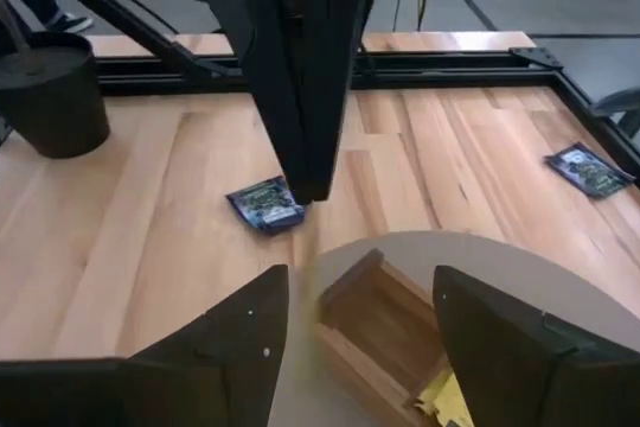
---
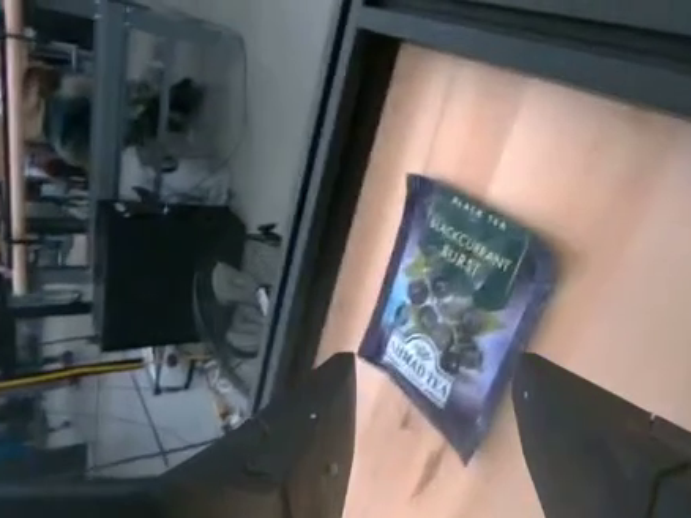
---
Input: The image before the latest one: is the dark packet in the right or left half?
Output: right
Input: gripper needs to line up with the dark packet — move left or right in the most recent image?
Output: right
